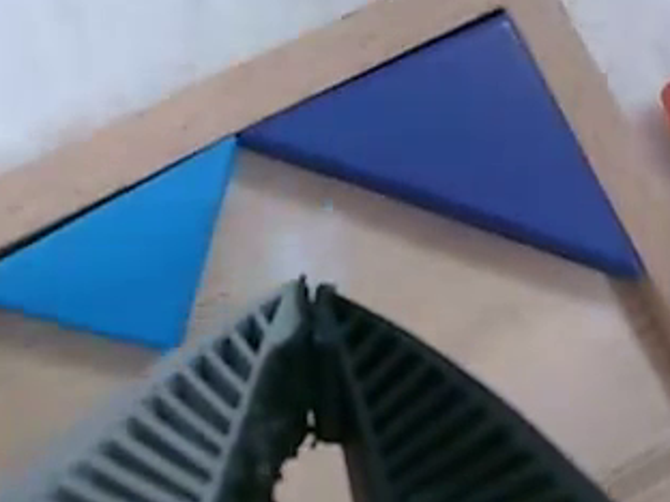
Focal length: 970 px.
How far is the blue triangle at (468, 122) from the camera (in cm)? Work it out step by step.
Actual size ≈ 3.3 cm
Edges: (438, 211), (506, 15)
Size in pixels = √((506 - 438)² + (211 - 15)²) = 207 px
Distance from the camera = focal length × actual size / size in pixels = 970 × 3.3 / 207 = 15.5 cm
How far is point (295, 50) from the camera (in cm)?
15.0
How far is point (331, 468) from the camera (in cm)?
14.5
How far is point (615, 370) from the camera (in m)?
0.151
